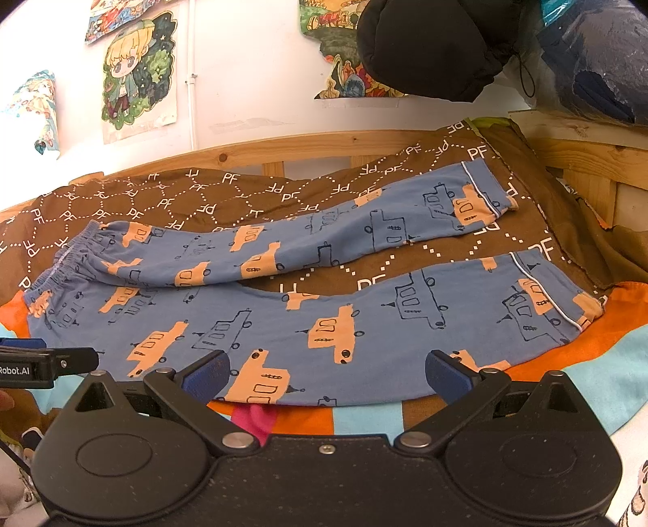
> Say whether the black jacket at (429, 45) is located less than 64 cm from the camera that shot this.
Yes
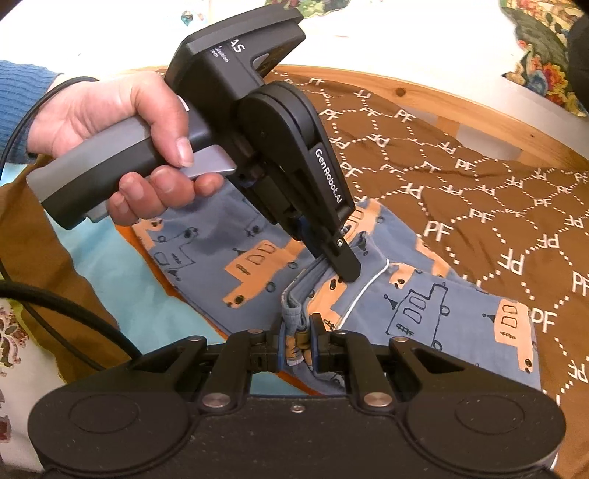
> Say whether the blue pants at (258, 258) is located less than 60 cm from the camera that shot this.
Yes
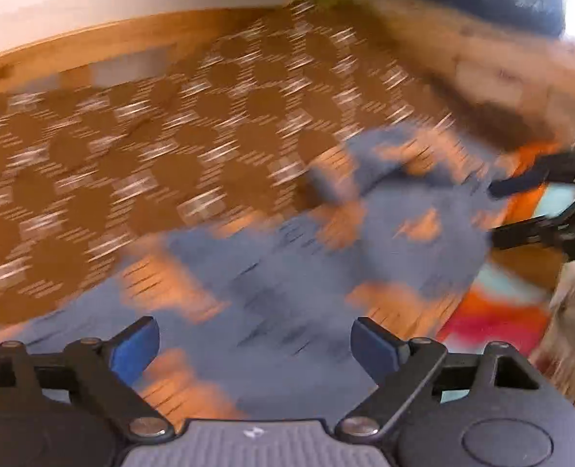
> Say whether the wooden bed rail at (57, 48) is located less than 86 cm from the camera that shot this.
Yes
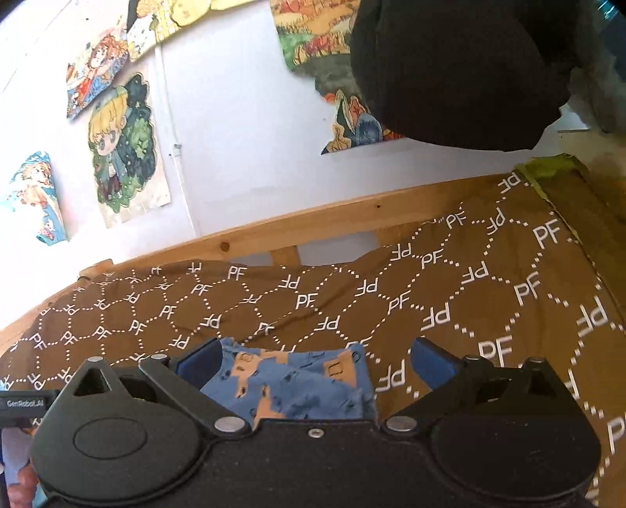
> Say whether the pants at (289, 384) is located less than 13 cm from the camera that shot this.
No
